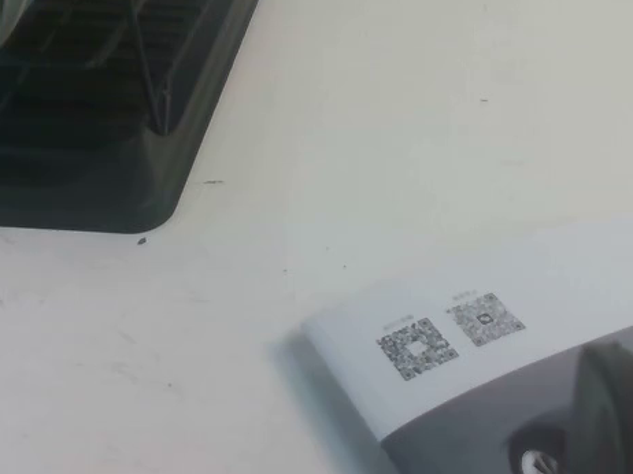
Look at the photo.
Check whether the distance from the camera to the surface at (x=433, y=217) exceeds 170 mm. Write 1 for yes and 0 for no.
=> 1
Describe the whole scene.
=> A pale surface with small dark specks fills most of the view. A dark object with a rounded corner sits at the upper left, and a white and grey item with printed codes lies at the lower right. Part of a dark, blurry shape shows at the lower right edge.
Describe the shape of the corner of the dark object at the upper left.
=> Its corner is rounded.
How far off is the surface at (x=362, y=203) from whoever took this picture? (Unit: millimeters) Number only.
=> 361
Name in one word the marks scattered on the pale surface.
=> Specks
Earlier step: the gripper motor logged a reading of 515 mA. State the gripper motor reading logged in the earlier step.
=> The gripper motor reading was 515 mA.
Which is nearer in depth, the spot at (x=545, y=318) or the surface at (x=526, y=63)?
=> spot at (x=545, y=318)
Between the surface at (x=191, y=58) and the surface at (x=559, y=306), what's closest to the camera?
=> surface at (x=559, y=306)
